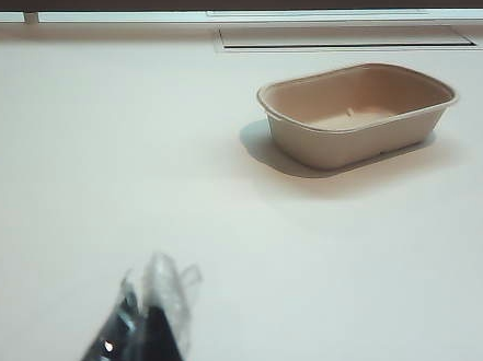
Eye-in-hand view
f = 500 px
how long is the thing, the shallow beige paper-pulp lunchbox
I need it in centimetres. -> 18.1
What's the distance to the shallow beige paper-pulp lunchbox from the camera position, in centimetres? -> 52.5
